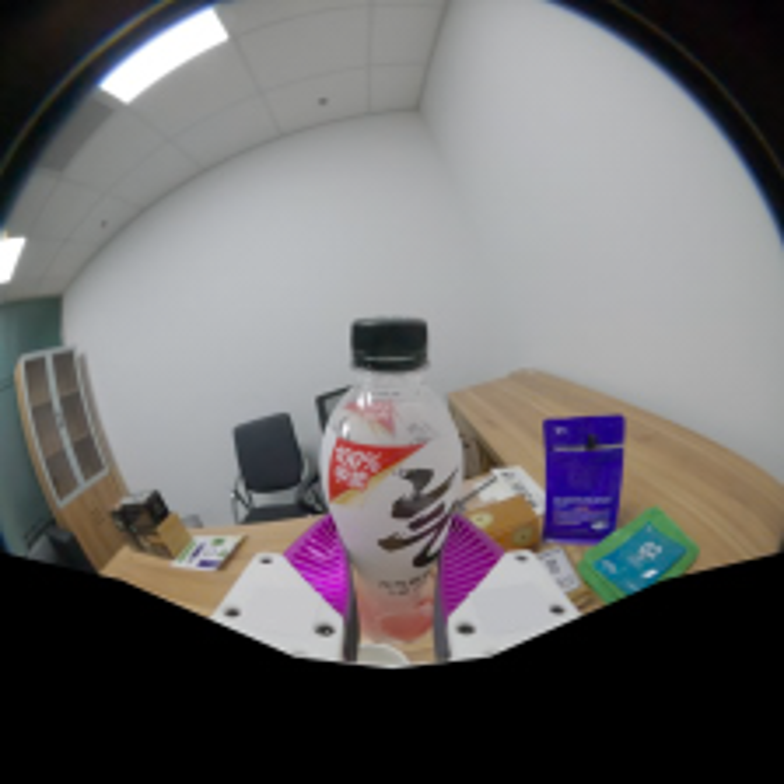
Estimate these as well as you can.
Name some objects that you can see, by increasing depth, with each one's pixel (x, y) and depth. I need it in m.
1. purple pouch: [582, 456], 0.349 m
2. brown cardboard box: [512, 523], 0.364 m
3. brown cardboard box: [169, 537], 0.522 m
4. black office chair: [327, 400], 1.366 m
5. black office chair: [267, 449], 1.457 m

